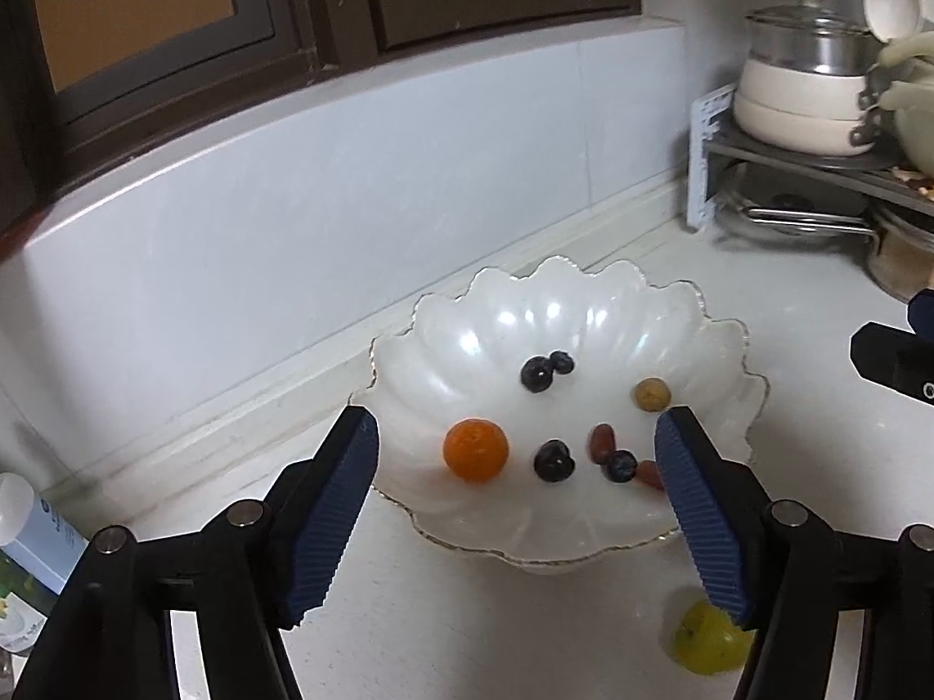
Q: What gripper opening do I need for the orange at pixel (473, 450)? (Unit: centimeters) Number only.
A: 4.4
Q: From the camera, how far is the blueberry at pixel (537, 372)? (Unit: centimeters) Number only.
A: 38.4
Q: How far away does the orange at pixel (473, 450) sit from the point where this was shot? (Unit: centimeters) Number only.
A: 31.7
